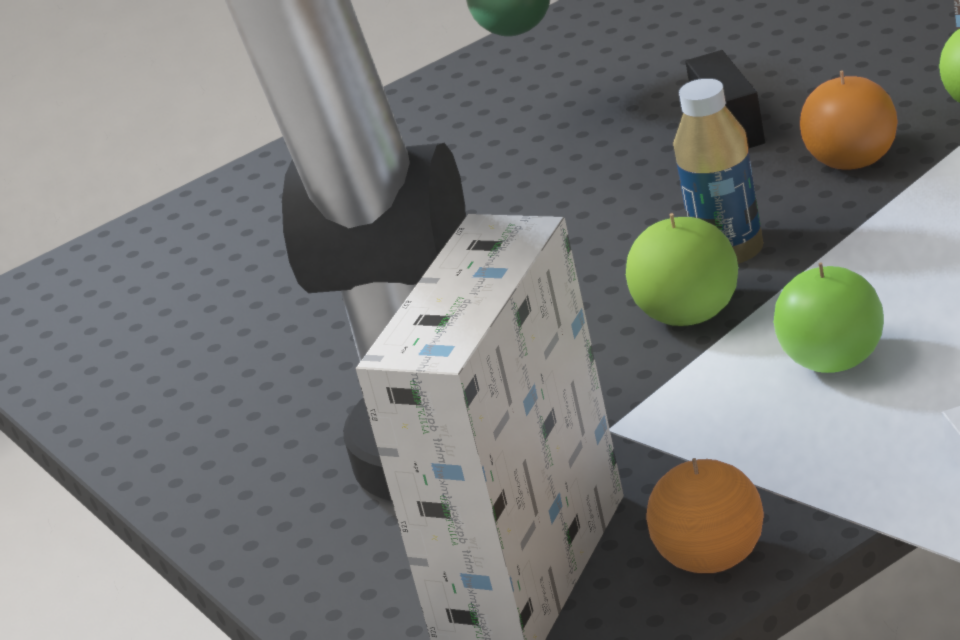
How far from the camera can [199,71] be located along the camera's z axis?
3.648 m

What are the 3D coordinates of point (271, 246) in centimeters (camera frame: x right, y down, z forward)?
(-16.0, -5.7, 185.5)

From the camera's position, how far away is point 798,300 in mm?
1529

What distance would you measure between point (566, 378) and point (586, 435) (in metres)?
0.049

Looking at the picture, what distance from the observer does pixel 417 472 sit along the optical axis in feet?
4.338

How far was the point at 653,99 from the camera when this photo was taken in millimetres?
1932

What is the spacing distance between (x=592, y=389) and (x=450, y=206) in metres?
0.144

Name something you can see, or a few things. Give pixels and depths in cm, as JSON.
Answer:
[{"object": "bottle", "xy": [717, 167], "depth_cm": 165.5}]

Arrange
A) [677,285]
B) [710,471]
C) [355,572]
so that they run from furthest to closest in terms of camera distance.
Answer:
[677,285] → [355,572] → [710,471]

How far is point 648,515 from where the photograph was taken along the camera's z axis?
4.604ft

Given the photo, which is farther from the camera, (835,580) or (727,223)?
(727,223)

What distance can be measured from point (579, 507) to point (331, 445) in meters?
0.239

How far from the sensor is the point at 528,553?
53.70 inches

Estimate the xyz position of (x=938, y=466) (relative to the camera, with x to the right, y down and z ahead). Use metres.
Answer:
(0.276, 0.088, 1.452)

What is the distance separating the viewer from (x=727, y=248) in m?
1.616

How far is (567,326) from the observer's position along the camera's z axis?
1.399 m

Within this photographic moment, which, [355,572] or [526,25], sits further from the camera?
[526,25]

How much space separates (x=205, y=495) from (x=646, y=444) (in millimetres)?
294
